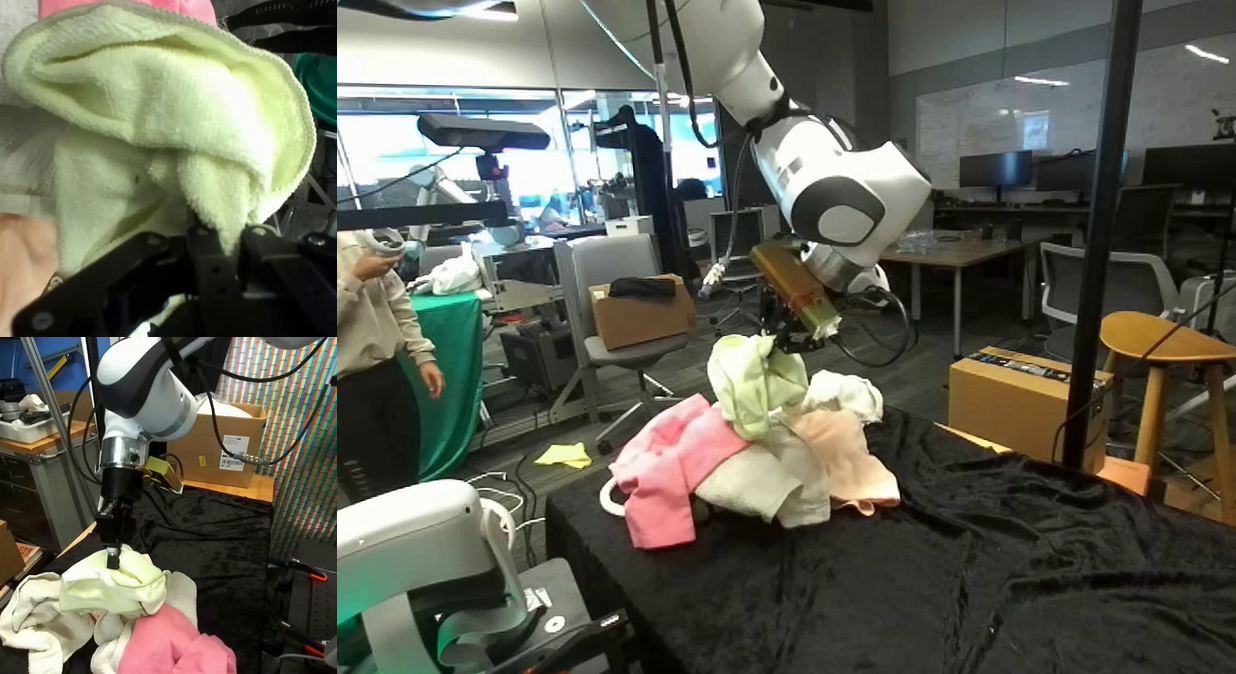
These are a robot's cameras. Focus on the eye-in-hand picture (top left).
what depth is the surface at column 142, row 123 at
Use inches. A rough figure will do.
approximately 6 in
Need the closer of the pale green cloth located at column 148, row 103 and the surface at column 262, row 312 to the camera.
the surface at column 262, row 312
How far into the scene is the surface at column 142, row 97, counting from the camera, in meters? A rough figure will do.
approximately 0.14 m
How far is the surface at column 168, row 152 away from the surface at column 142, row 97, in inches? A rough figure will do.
approximately 1 in
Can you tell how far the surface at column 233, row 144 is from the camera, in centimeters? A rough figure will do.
approximately 13 cm
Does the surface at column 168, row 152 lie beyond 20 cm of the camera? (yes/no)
no
